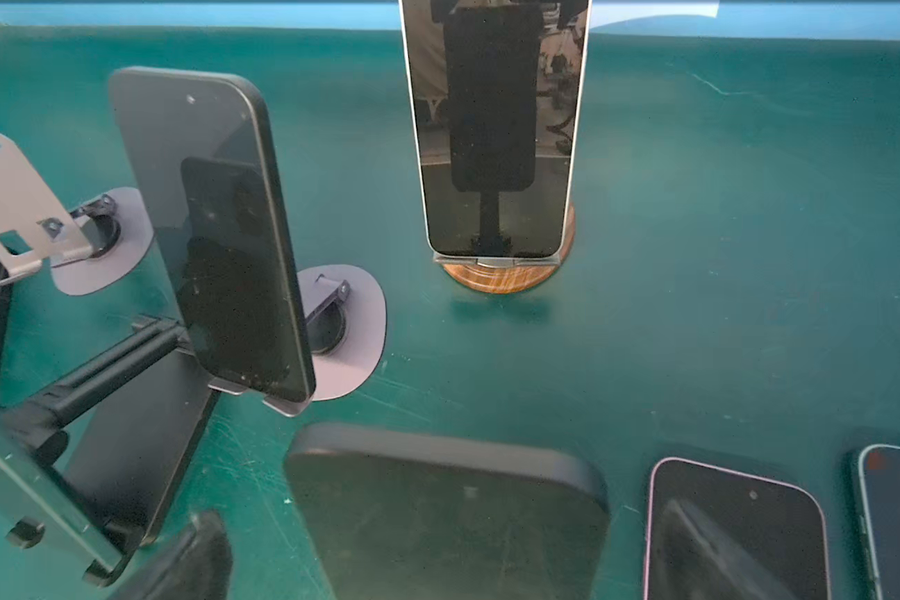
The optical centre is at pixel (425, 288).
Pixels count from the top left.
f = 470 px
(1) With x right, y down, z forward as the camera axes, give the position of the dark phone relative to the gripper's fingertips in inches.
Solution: (-3.3, -2.5, 3.9)
